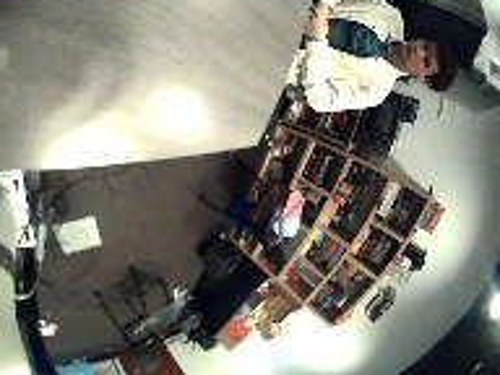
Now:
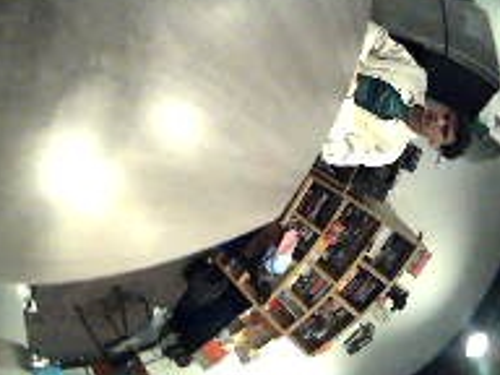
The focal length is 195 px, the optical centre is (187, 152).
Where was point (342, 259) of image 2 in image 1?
[353, 220]
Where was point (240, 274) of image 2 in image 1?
[254, 247]
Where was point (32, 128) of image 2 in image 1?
[34, 32]
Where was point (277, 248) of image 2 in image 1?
[283, 209]
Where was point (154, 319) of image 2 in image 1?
[175, 301]
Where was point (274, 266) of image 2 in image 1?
[283, 229]
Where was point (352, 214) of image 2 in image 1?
[358, 173]
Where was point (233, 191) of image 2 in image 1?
[188, 93]
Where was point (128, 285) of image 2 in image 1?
[144, 264]
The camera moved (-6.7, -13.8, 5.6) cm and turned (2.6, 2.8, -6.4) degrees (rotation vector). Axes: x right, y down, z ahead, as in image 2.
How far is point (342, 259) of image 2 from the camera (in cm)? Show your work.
Match in image 1: (353, 220)
Lens distortion: too large to triangulate
Estimated depth ≈ 135.7 cm
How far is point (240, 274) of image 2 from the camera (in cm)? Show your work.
Match in image 1: (254, 247)
Lens distortion: too large to triangulate
Estimated depth ≈ 194.8 cm
